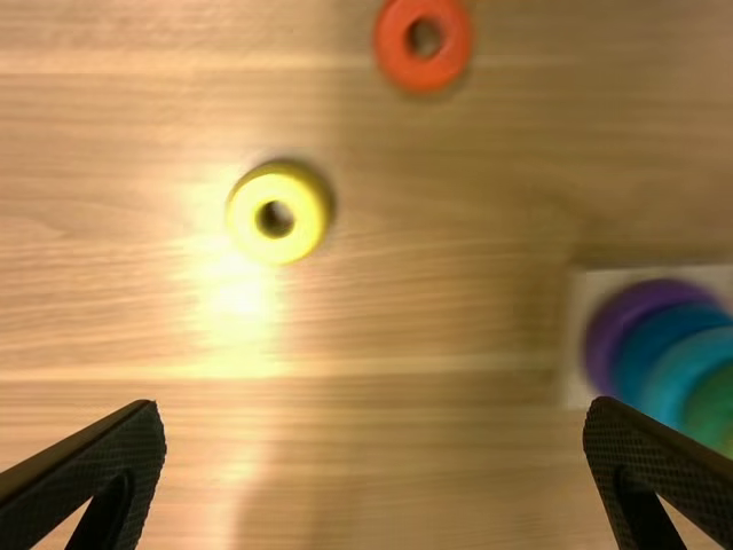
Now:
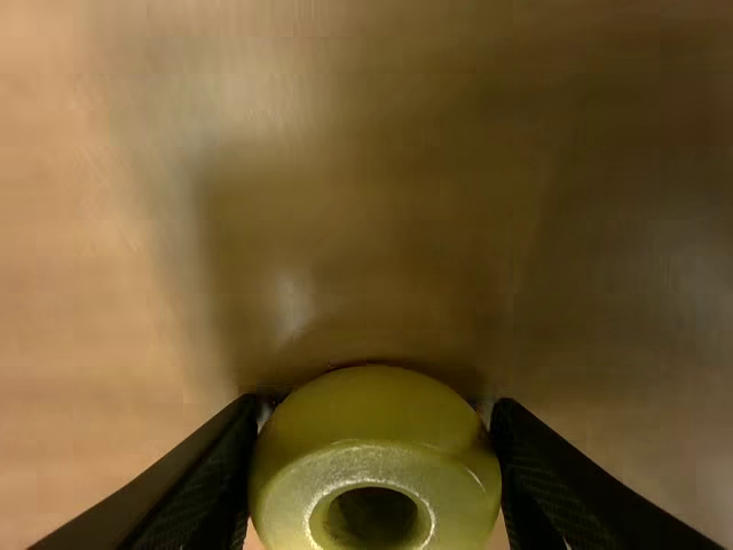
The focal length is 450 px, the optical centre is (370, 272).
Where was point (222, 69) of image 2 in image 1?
[222, 83]
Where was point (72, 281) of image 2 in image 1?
[152, 146]
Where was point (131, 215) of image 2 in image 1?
[181, 125]
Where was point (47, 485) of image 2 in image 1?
[105, 248]
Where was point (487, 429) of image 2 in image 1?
on the gripper
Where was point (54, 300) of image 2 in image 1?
[143, 153]
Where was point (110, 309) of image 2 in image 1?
[162, 161]
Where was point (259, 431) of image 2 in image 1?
on the gripper
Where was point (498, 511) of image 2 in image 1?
on the gripper
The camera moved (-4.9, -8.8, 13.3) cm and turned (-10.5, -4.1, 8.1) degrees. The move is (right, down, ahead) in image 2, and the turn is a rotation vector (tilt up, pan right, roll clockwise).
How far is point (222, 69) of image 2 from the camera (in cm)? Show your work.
Match in image 1: (222, 83)
Lens distortion: small
With the camera's turn undone = (222, 83) rotated by (10.5, 4.1, -8.1) degrees = (212, 6)
Disparity in y = 6 − 69 = -63 px
Pixels from centre = 6 − 272 = -266 px
Depth = (focal length × move down − pixels from centre × move ahead) / disparity = (450 × (-8.8) − (-266) × 13.3) / (-63) = (-3960 − (-3537.8)) / (-63) = -422.2 / (-63) = 6.7 cm
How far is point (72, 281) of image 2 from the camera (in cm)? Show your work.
Match in image 1: (152, 146)
Lens distortion: small
With the camera's turn undone = (152, 146) rotated by (10.5, 4.1, -8.1) degrees = (156, 89)
Disparity in y = 89 − 281 = -192 px
Pixels from centre = 89 − 272 = -183 px
Depth = (focal length × move down − pixels from centre × move ahead) / disparity = (450 × (-8.8) − (-183) × 13.3) / (-192) = (-3960 − (-2433.9)) / (-192) = -1526.1 / (-192) = 7.9 cm
